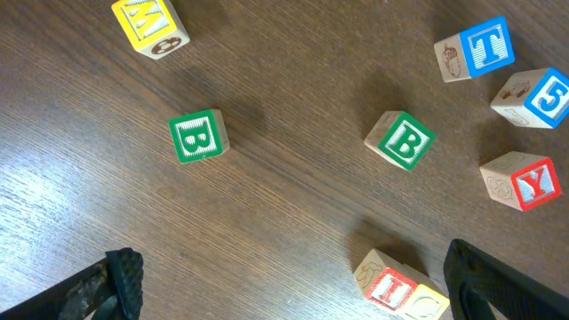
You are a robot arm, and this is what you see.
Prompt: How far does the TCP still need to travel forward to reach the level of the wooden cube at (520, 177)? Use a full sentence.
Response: Looking down the gripper's axis, the fingertips are behind the wooden cube at (520, 177) by 10.4 centimeters.

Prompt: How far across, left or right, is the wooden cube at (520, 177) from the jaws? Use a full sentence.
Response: The horizontal offset in the image from the tool tip to the wooden cube at (520, 177) is 16.5 centimeters right.

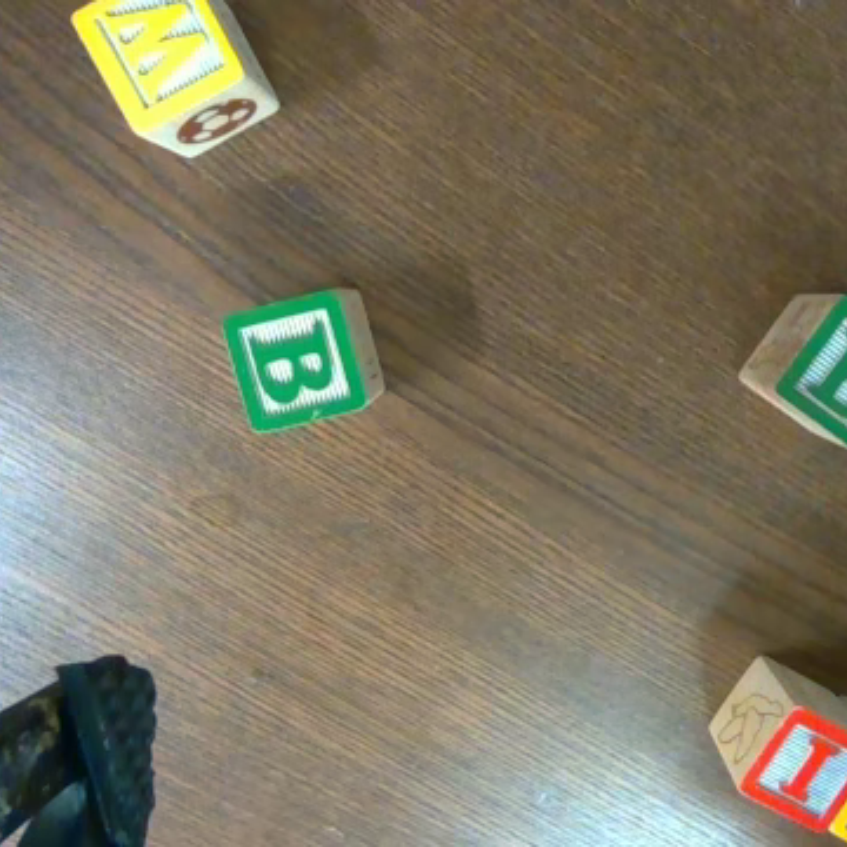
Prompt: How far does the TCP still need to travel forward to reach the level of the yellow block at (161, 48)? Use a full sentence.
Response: Looking down the gripper's axis, the fingertips are behind the yellow block at (161, 48) by 12.3 centimeters.

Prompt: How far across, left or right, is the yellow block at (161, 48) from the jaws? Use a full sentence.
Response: The horizontal offset in the image from the tool tip to the yellow block at (161, 48) is 8.4 centimeters left.

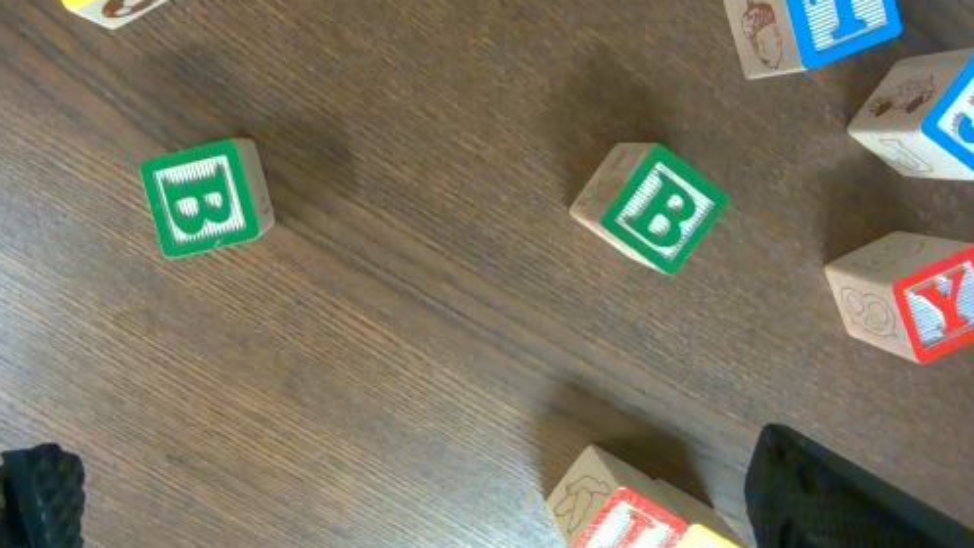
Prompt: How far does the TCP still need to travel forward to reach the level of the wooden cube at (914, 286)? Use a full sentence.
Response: Looking down the gripper's axis, the fingertips are behind the wooden cube at (914, 286) by 10.4 centimeters.

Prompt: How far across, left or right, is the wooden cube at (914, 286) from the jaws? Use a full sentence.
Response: The horizontal offset in the image from the tool tip to the wooden cube at (914, 286) is 16.5 centimeters right.

